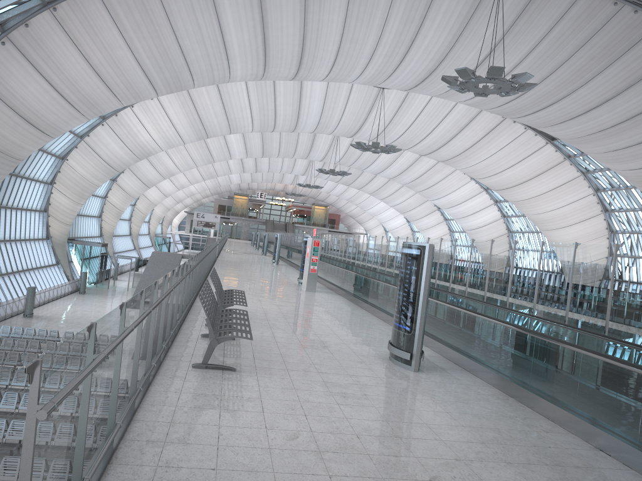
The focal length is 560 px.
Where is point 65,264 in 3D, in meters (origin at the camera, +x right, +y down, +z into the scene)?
(-21.88, 2.07, 47.61)

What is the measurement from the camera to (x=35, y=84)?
26.2 meters

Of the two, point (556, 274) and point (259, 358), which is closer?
point (259, 358)

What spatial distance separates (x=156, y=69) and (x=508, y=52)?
1829cm

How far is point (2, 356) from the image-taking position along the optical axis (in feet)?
71.9

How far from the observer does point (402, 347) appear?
832 cm

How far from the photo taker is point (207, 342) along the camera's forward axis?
27.6ft

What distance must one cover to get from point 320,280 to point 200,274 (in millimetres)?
8009

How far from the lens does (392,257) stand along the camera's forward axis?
62.3 feet

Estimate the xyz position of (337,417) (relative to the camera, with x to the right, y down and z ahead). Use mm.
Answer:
(166, 1766, 5543)

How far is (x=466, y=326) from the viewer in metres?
9.11

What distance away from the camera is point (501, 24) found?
89.6 ft

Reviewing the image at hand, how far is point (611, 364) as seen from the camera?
5652 mm

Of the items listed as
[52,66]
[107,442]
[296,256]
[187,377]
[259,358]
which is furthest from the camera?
[296,256]

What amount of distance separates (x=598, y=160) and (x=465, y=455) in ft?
129

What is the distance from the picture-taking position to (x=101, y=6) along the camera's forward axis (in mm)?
24138

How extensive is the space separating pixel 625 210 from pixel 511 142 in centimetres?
1110

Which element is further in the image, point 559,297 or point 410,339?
point 559,297

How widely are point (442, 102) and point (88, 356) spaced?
44.3m

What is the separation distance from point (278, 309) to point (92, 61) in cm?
1942

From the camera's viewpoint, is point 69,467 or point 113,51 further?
point 113,51

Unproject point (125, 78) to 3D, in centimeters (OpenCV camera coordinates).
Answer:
(-996, -826, 2834)

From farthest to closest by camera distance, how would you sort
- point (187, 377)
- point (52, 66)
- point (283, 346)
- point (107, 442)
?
point (52, 66) > point (283, 346) > point (187, 377) > point (107, 442)
